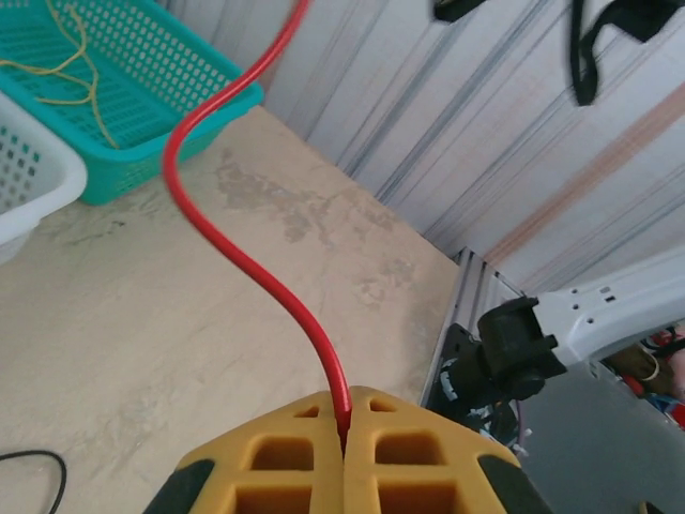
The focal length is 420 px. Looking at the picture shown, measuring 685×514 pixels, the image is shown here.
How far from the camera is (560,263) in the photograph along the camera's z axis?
2.354ft

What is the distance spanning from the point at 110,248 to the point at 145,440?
0.605 feet

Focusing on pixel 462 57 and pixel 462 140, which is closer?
pixel 462 57

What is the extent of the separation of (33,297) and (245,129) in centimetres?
39.4

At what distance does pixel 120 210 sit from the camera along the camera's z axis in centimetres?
43.3

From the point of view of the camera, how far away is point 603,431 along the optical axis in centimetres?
63.0

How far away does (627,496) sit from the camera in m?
0.563

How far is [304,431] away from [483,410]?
1.614 ft

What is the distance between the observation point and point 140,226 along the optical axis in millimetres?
434

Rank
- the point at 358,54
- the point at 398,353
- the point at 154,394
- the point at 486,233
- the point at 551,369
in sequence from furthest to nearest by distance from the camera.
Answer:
the point at 486,233
the point at 358,54
the point at 398,353
the point at 551,369
the point at 154,394

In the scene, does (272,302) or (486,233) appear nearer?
(272,302)

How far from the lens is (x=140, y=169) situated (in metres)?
0.412

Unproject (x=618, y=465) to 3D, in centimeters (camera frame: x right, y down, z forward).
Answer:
(40.4, 30.4, 59.6)

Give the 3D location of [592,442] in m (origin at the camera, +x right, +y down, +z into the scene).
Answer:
(0.368, 0.272, 0.597)

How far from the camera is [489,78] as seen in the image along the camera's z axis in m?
0.619

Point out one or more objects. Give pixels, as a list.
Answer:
- thin red cable [172, 149]

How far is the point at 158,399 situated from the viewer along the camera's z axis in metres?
0.339

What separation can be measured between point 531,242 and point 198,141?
56.0cm
